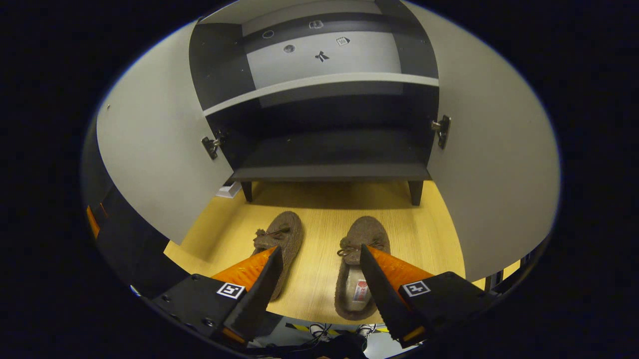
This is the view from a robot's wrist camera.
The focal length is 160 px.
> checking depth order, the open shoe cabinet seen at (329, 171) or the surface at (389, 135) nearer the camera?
The open shoe cabinet seen at (329, 171).
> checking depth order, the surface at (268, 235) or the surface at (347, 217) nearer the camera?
The surface at (268, 235).
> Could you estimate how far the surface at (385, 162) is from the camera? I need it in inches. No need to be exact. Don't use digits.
Twelve inches.
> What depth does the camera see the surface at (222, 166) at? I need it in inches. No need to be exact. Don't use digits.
Thirteen inches.
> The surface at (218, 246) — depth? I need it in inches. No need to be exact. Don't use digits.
Thirteen inches.
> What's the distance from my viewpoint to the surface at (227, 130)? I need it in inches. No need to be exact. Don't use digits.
Thirteen inches.
